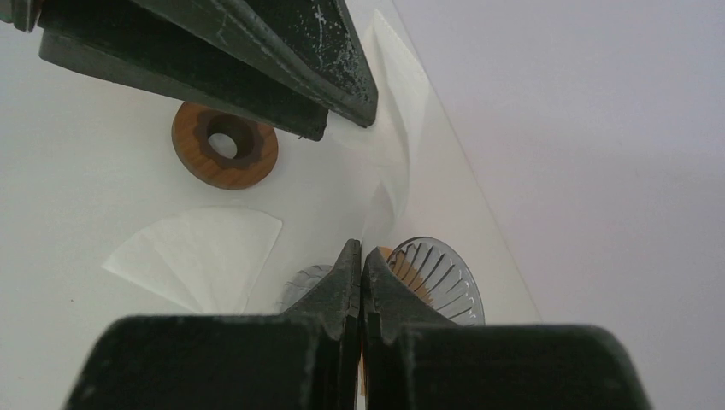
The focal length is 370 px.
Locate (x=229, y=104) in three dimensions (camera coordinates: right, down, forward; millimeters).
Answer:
(-40, -30, 109)

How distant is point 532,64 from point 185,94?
0.559 m

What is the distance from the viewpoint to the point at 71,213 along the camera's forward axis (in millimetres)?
277

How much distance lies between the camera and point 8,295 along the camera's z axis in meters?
0.244

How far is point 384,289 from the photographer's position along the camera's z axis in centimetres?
9.2

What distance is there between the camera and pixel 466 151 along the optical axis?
25.86 inches

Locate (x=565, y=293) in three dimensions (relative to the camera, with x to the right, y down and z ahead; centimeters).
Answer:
(33.7, 14.9, 61.7)

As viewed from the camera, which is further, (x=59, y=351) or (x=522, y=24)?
(x=522, y=24)

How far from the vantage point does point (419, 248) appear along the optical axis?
10.98 inches

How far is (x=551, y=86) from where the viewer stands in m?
0.536

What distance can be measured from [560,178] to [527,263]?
164mm

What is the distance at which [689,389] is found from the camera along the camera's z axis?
539 mm

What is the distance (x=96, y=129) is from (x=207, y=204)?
0.351ft

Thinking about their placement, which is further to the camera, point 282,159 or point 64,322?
point 282,159

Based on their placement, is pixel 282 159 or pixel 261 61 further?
pixel 282 159

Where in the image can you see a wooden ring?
(224,144)

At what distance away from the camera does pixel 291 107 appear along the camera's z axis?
0.120 m

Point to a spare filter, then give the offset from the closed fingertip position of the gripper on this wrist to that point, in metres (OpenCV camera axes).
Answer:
[201, 256], offset (-0.145, 0.029, 0.178)

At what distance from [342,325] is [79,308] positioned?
28.7 centimetres
